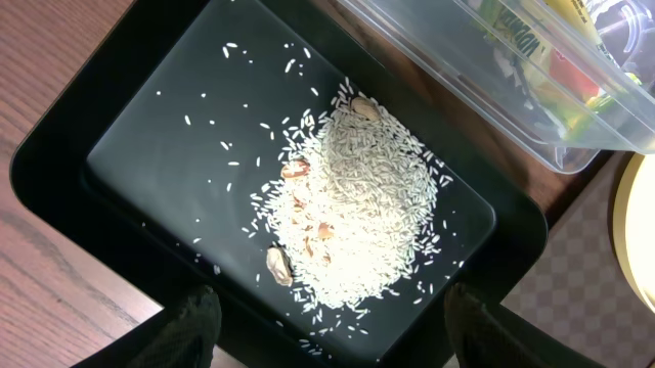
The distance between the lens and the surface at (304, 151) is 22.3 cm.
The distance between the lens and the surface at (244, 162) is 22.3 cm.
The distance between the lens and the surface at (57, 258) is 22.5 cm.
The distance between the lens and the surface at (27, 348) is 23.0 cm.
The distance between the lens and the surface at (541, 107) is 21.3 cm.
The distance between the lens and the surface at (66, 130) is 18.8 cm.
